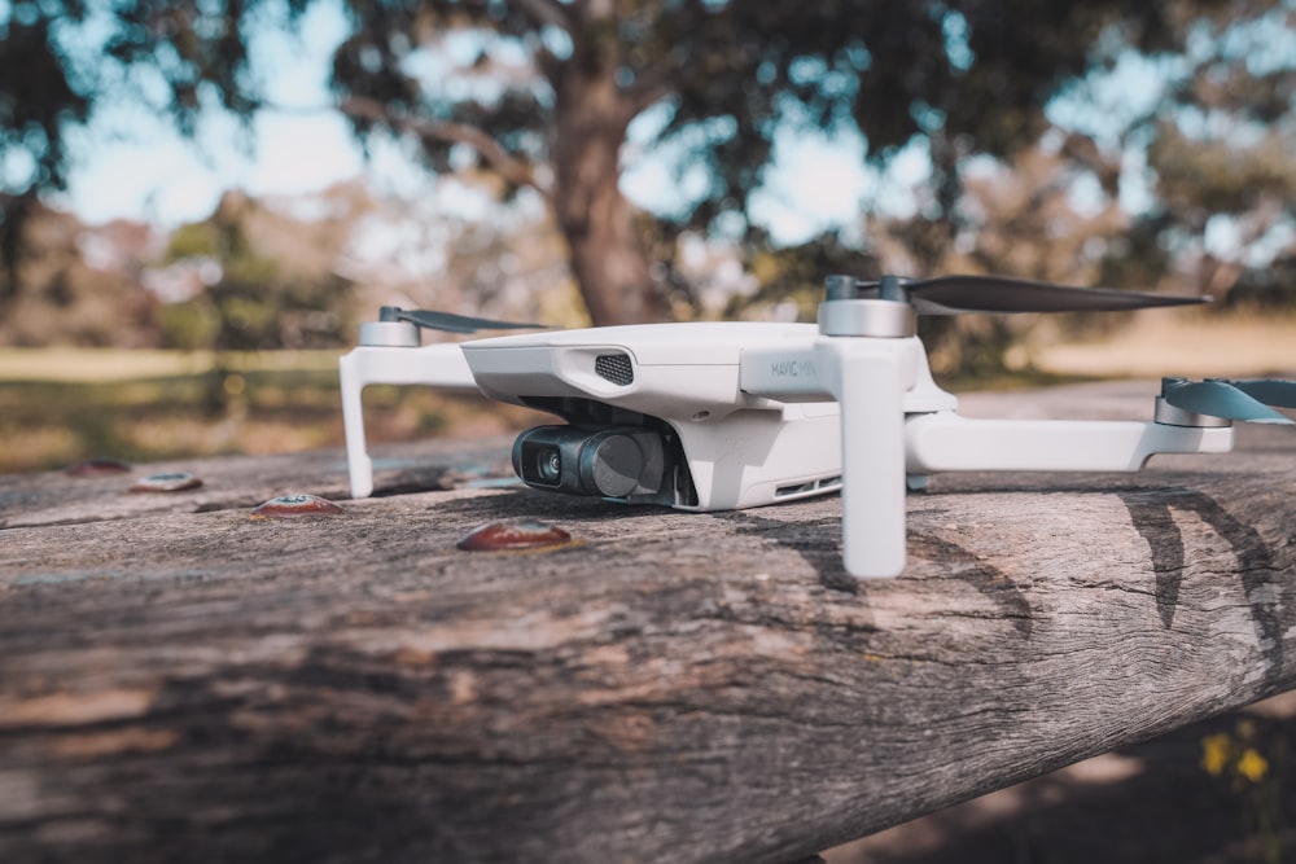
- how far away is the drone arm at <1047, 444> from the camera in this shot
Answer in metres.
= 0.348
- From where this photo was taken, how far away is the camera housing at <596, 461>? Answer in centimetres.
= 35.8
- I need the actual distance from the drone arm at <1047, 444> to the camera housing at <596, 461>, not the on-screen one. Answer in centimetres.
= 11.4
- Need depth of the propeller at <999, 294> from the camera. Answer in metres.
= 0.306
